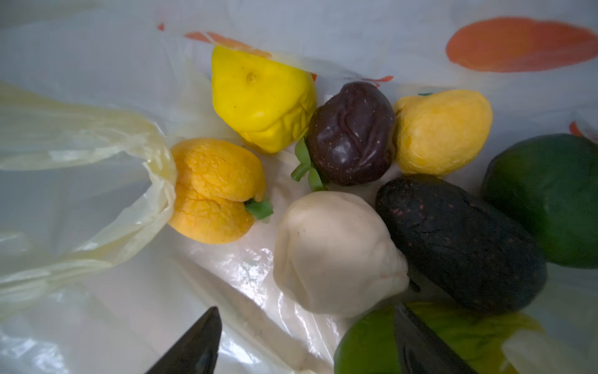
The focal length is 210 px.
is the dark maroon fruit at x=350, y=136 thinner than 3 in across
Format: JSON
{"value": true}
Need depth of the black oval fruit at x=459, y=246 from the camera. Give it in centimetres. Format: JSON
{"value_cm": 10.8}
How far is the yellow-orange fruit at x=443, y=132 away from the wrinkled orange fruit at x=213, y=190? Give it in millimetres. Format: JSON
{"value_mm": 137}
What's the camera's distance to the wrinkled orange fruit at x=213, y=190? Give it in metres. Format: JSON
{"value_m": 0.124}
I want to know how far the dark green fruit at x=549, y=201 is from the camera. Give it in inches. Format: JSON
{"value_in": 4.1}
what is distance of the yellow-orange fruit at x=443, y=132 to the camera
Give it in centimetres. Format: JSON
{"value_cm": 12.1}
